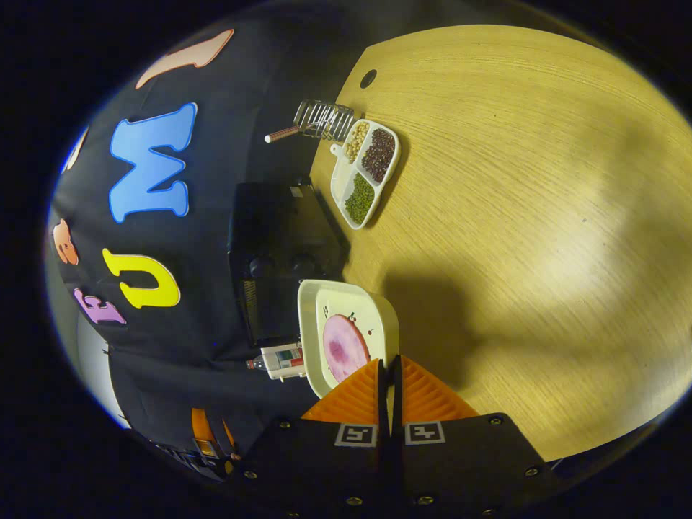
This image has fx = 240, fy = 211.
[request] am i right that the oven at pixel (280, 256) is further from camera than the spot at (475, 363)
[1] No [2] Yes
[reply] 2
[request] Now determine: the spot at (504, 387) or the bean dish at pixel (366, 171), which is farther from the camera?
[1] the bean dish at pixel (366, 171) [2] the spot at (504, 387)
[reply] 1
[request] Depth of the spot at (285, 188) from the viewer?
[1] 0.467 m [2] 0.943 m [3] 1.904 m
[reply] 1
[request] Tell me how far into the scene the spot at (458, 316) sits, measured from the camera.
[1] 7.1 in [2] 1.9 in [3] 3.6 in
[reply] 1
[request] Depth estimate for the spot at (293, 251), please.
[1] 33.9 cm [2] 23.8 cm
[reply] 1
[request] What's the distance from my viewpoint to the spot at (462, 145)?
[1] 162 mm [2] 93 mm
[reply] 1
